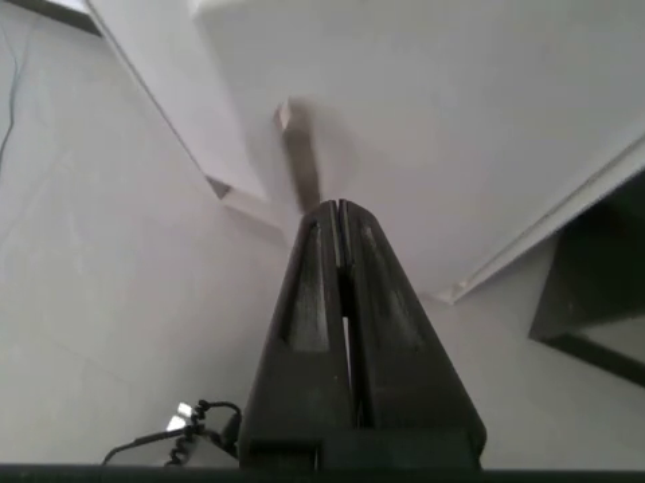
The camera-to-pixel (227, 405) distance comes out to 964 mm.
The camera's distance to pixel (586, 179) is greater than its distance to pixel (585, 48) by 111 mm.
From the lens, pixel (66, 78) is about 1278 mm away.
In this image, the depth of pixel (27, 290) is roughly 1100 mm.
